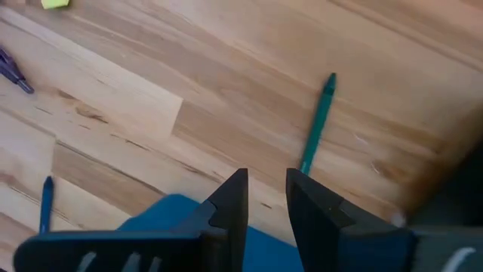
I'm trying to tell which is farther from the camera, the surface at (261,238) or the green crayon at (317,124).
the surface at (261,238)

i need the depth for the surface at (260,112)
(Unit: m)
0.176 metres

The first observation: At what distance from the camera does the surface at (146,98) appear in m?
0.192 metres

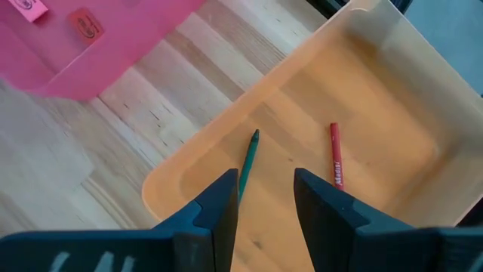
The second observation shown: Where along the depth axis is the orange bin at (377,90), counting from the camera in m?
0.264 metres

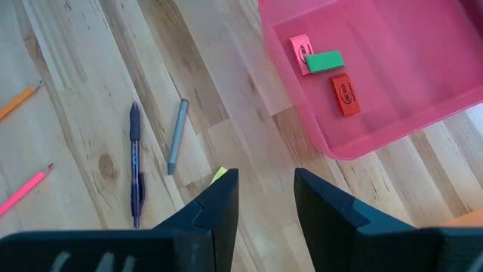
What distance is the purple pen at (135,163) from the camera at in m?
0.279 metres

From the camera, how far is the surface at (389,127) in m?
0.284 metres

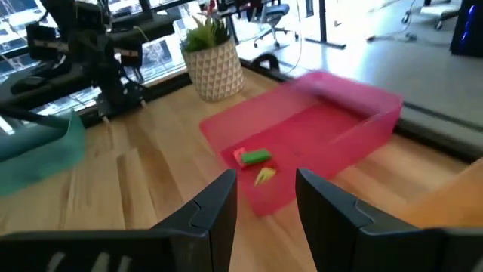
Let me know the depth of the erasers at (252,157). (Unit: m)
0.387 metres

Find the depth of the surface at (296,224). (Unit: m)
0.291 metres

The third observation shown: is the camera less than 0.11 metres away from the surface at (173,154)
no

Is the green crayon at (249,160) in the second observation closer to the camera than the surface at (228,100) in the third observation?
yes

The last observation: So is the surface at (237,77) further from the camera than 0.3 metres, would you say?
yes

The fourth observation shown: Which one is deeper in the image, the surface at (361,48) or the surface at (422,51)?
the surface at (361,48)

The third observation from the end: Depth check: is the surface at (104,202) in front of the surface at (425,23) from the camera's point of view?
yes

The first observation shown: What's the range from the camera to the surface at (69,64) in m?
0.197 metres

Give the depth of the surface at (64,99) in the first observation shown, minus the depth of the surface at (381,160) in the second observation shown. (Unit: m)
-0.047 metres

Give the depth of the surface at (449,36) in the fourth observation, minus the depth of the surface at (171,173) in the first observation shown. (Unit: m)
2.380 metres

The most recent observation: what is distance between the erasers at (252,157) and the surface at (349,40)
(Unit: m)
3.327 metres

